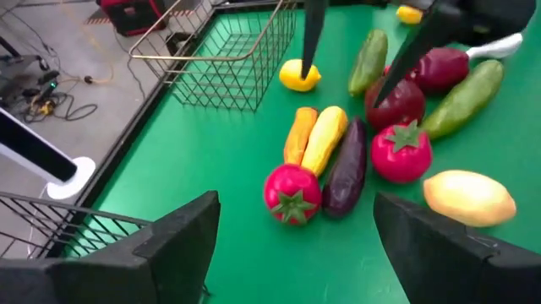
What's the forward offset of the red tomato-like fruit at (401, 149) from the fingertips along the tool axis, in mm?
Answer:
190
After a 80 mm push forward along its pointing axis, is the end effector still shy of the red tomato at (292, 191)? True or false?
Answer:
True
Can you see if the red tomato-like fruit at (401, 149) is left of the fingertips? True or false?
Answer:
False
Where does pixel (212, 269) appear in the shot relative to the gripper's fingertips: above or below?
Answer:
Below
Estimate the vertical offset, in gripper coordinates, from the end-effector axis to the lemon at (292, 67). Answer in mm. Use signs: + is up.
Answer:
36
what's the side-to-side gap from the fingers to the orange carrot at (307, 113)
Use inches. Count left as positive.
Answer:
-1.5
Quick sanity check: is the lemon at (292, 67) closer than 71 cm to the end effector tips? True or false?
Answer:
True
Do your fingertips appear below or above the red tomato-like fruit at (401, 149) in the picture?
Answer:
Below
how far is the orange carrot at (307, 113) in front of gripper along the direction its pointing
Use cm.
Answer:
30.4
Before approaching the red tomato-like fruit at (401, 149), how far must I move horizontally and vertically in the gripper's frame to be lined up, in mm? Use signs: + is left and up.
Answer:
-131, -42
